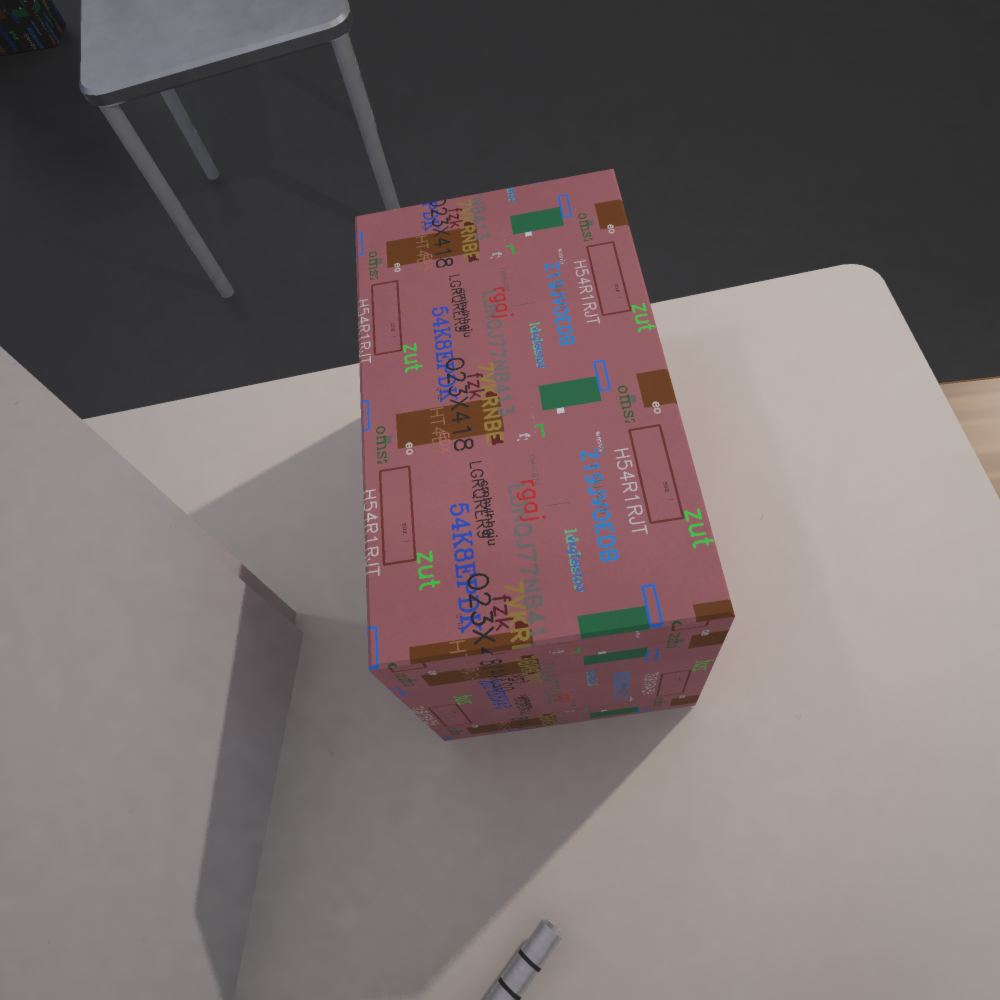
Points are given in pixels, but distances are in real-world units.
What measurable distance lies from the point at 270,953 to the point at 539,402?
0.155m

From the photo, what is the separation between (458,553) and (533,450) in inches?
1.10

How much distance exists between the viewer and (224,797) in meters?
0.186

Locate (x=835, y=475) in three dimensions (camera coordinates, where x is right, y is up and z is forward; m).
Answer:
(0.104, 0.008, 0.235)

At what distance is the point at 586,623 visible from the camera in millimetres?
144

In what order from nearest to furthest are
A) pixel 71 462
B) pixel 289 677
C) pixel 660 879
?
pixel 71 462 → pixel 660 879 → pixel 289 677

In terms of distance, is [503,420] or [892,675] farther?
[892,675]

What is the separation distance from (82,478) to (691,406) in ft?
0.601

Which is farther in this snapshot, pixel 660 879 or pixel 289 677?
pixel 289 677

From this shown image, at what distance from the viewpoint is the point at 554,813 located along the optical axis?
0.658 ft

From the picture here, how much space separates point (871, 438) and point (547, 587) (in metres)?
0.145

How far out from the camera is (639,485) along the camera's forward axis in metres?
0.155

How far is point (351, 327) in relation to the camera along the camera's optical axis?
1.489 m

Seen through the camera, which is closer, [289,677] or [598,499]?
[598,499]

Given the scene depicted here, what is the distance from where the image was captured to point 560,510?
6.11 inches

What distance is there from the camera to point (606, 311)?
0.177 meters

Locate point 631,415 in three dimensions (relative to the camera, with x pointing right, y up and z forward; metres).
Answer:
(0.028, 0.018, 0.163)

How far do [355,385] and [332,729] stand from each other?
0.121 metres

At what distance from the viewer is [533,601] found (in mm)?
147

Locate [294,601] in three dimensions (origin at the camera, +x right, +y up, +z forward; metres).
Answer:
(-0.064, -0.032, 0.238)

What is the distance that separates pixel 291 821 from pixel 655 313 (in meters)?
0.202

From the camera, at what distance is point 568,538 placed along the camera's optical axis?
152 millimetres

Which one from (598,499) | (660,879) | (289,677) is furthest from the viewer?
(289,677)
